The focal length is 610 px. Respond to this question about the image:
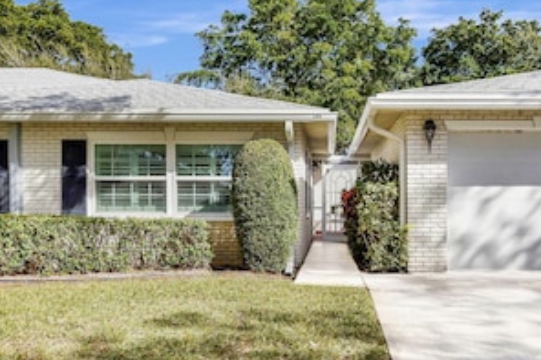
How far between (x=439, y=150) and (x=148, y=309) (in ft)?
17.9

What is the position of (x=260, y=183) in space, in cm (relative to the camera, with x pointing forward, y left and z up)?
(946, 13, -7)

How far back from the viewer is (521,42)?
29.4 metres

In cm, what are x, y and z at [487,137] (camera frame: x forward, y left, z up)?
(992, -365, 70)

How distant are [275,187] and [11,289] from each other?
12.7 ft

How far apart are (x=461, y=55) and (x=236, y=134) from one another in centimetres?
2267

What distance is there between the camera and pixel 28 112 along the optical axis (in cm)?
1071

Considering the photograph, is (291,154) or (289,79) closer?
(291,154)

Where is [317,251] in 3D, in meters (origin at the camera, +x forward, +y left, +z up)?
(13.84, -1.09, -1.65)

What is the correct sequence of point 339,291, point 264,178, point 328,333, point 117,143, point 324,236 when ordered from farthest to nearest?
point 324,236, point 117,143, point 264,178, point 339,291, point 328,333

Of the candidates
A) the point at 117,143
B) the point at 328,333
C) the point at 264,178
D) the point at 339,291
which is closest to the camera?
the point at 328,333

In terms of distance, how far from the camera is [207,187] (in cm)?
1101

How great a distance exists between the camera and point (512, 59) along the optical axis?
29494 mm

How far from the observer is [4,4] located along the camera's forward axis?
1456 inches

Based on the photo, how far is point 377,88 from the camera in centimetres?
3087

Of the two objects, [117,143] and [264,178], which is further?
[117,143]

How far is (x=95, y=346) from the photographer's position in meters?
5.13

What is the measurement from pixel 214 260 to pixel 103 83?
523 centimetres

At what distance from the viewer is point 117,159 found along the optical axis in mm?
11228

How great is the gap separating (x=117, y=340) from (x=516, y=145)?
24.2 ft

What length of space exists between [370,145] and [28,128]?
7755 mm

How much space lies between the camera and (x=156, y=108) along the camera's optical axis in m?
10.5

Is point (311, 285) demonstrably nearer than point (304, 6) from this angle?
Yes
